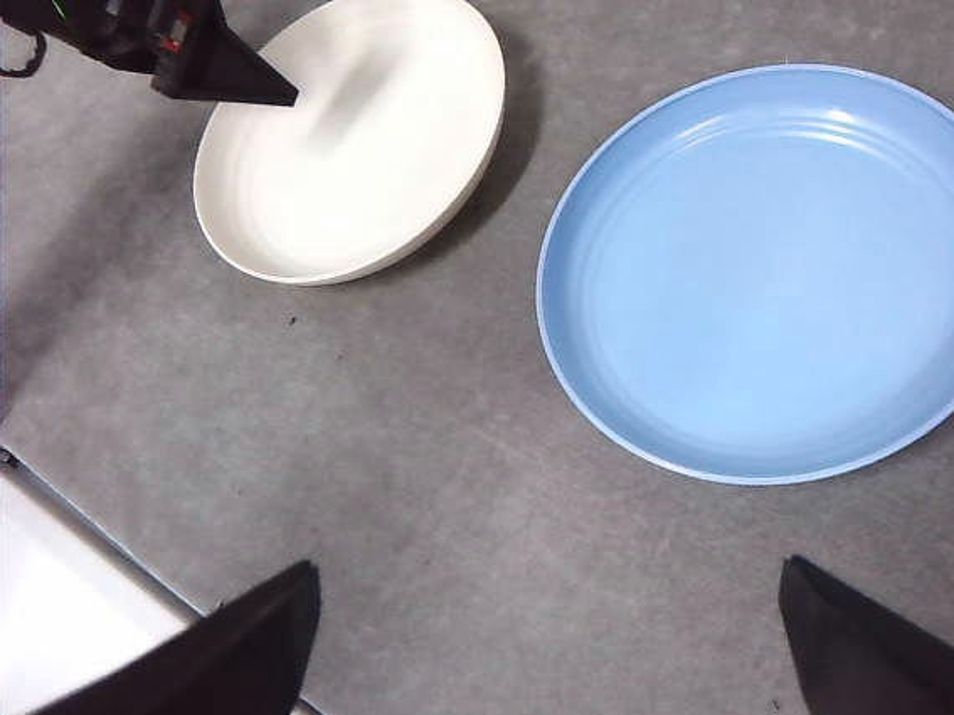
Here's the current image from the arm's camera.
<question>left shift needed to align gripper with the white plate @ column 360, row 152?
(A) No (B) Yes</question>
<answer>(B)</answer>
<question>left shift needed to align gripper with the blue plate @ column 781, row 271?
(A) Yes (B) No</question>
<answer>(B)</answer>
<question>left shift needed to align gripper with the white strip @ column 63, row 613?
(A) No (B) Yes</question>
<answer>(B)</answer>
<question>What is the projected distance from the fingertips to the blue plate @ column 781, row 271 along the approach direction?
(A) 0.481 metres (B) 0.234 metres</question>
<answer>(B)</answer>
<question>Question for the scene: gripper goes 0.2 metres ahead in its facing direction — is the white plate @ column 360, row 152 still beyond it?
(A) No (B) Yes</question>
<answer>(B)</answer>
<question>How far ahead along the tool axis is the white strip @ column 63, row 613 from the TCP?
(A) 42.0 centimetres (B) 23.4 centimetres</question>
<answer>(B)</answer>
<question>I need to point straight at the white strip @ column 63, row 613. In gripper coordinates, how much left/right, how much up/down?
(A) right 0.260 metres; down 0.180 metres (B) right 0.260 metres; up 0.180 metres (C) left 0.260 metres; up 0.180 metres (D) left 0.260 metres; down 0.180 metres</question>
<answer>(D)</answer>
